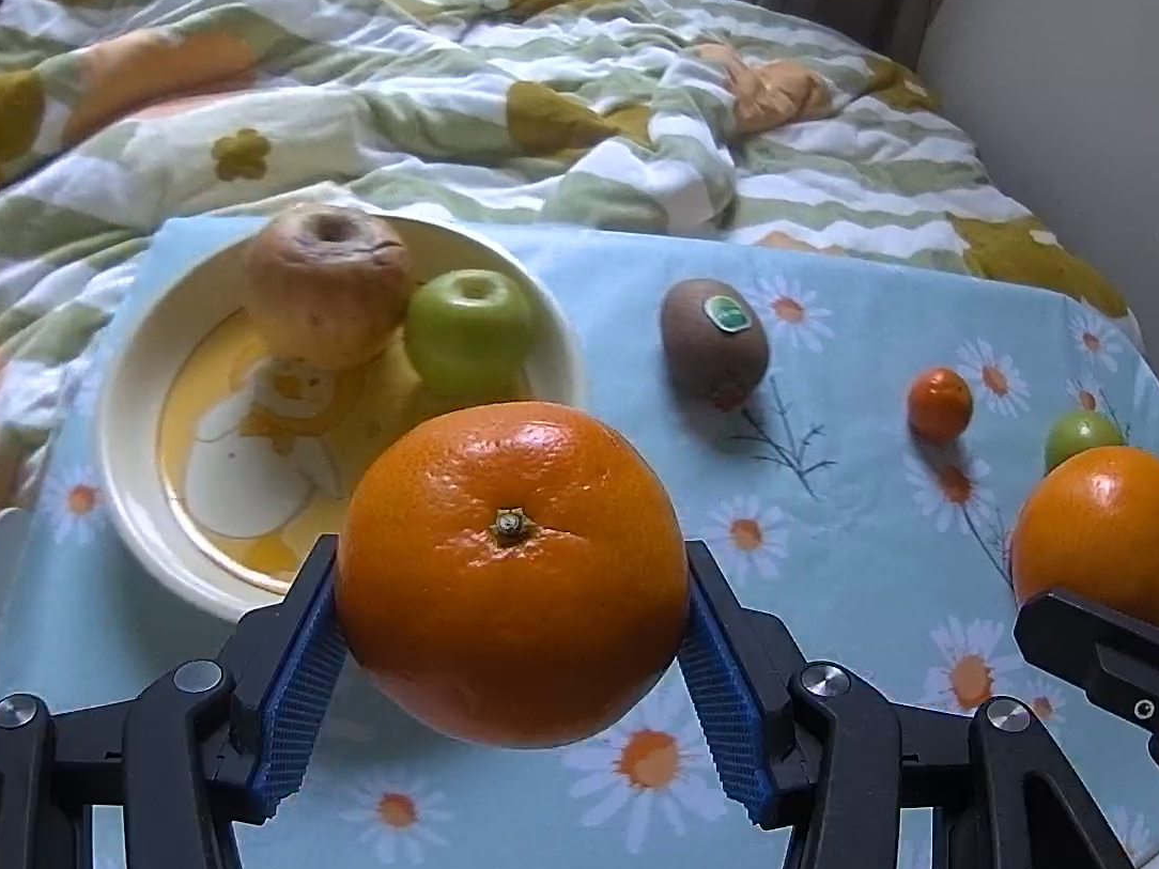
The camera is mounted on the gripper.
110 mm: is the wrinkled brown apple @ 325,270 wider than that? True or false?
False
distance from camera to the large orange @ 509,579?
That's 83 mm.
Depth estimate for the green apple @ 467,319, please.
I'd say 245 mm.
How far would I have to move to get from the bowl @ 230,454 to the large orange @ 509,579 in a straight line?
204 mm or so.
